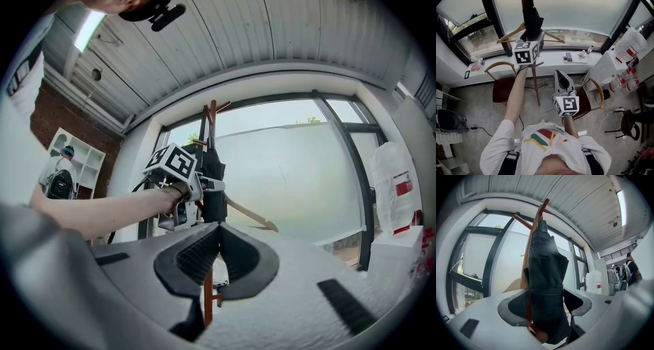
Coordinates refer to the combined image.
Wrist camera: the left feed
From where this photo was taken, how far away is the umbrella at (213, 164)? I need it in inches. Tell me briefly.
I'd estimate 13.1in.
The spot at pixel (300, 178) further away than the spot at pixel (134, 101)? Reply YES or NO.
NO
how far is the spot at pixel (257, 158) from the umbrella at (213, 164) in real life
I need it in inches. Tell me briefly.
Approximately 31.3in.
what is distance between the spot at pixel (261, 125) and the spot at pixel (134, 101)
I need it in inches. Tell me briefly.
Roughly 89.8in in a straight line.
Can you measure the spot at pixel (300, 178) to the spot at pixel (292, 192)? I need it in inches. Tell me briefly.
They're about 6.1in apart.
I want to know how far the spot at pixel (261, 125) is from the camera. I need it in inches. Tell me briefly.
Around 44.8in.
